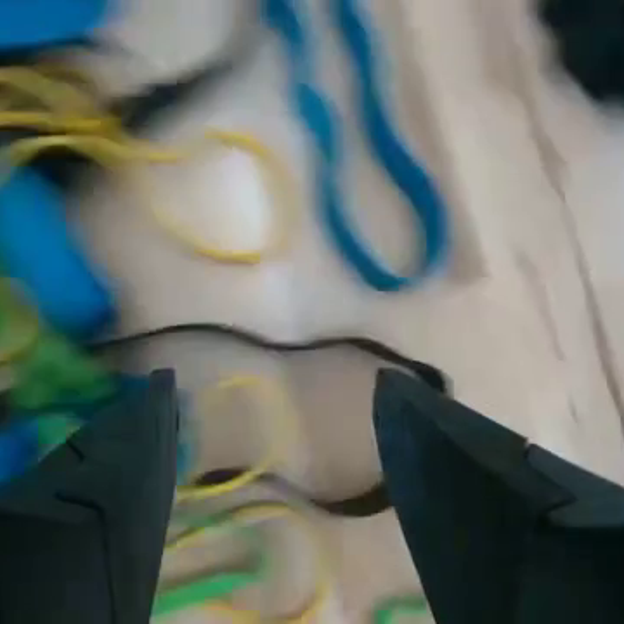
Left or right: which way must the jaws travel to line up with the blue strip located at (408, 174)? Right.
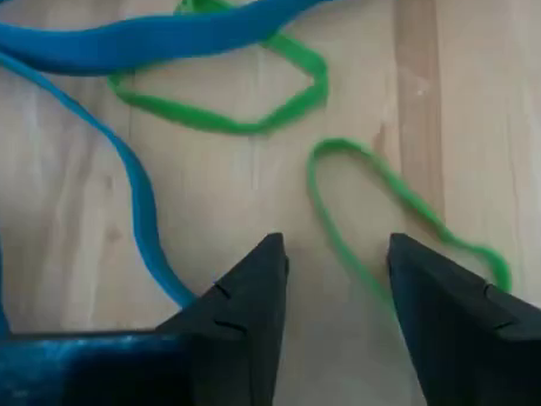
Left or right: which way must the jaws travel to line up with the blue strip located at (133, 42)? Left.
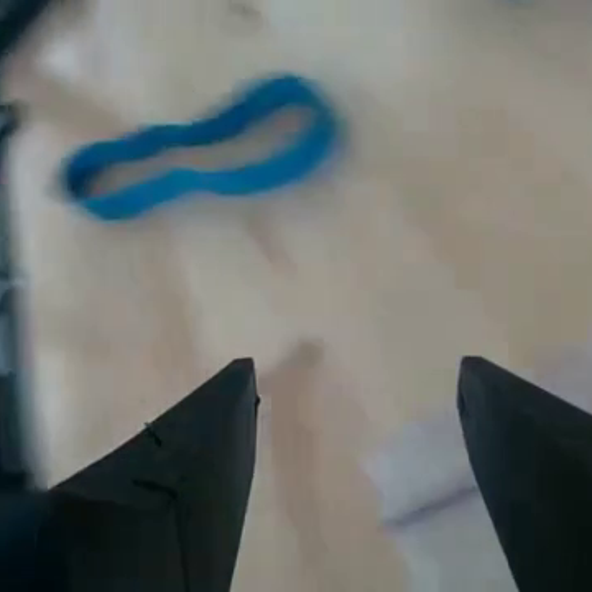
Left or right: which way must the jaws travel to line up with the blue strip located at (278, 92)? Left.
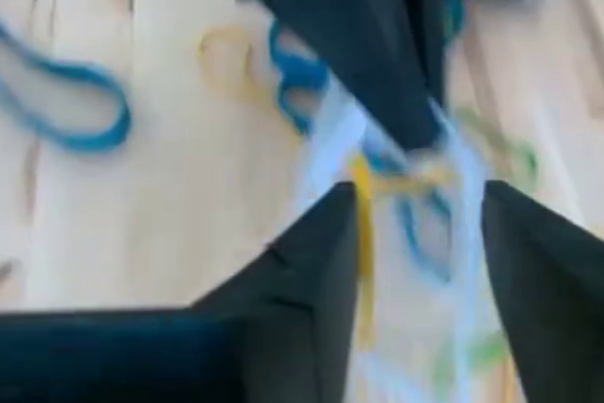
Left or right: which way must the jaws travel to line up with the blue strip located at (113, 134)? Left.
